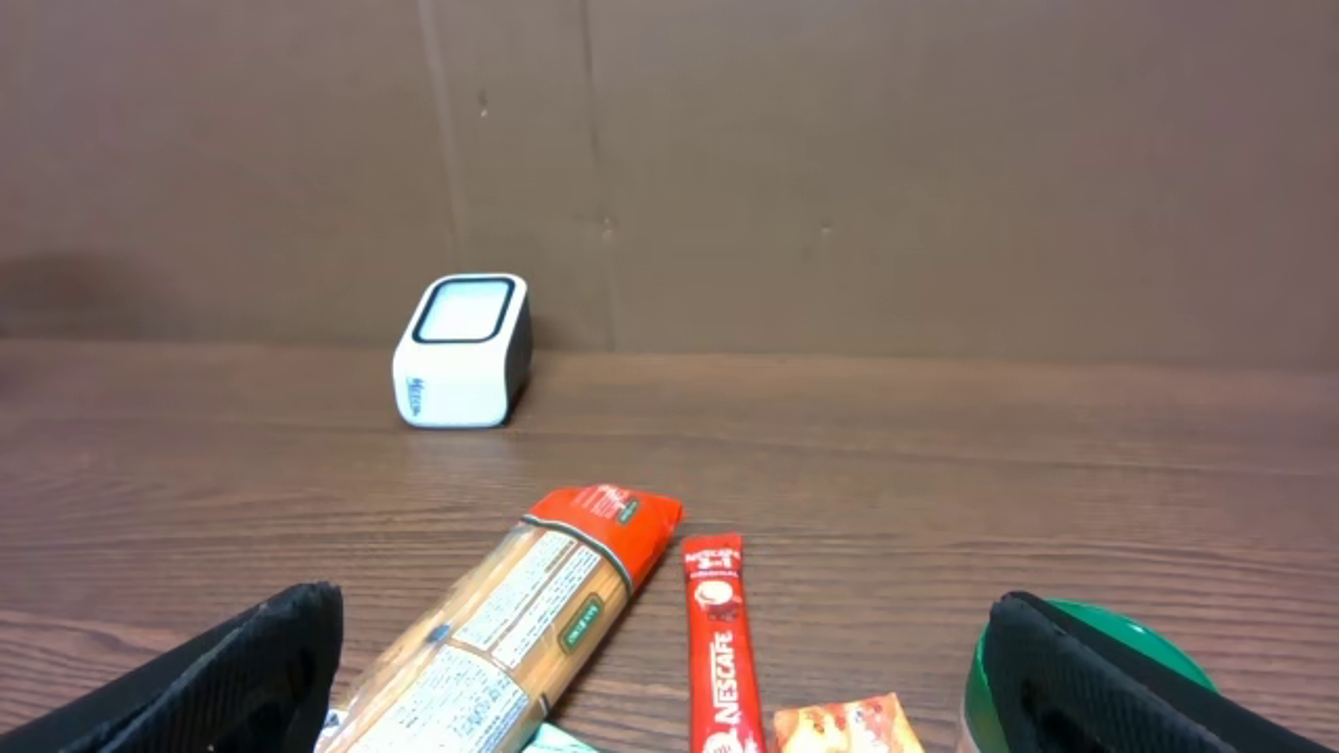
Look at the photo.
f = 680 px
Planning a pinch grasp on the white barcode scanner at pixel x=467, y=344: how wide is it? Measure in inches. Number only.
4.2
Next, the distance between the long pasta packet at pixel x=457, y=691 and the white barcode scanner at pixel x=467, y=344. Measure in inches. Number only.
12.0
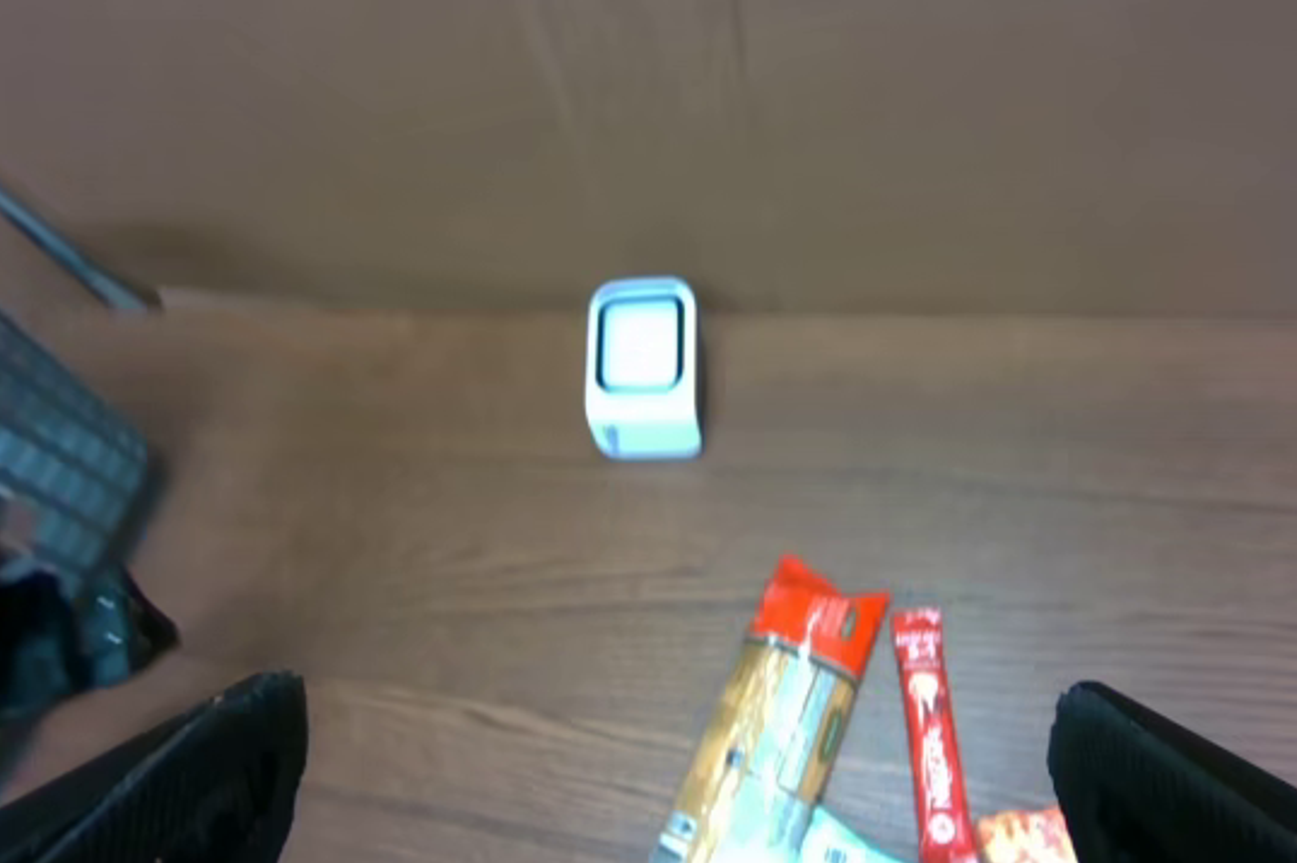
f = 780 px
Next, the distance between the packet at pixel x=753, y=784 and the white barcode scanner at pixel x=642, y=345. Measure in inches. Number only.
12.9
